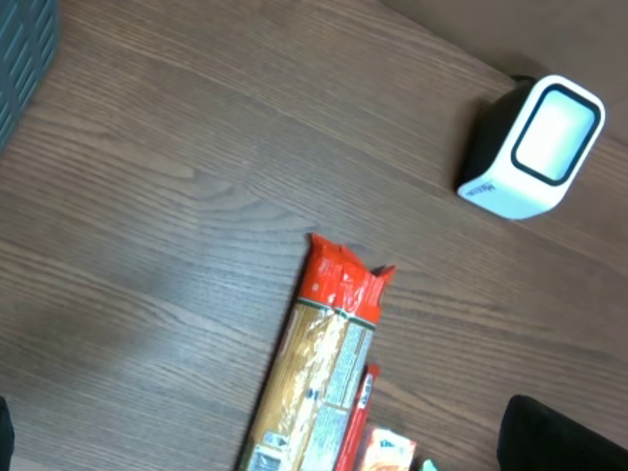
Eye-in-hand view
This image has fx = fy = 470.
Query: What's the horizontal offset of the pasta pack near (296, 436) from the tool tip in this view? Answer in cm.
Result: Right 4.1 cm.
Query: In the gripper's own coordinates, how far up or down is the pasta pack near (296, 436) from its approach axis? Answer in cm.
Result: Down 24.9 cm.
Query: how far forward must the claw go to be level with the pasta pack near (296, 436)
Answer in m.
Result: Approximately 0.227 m.
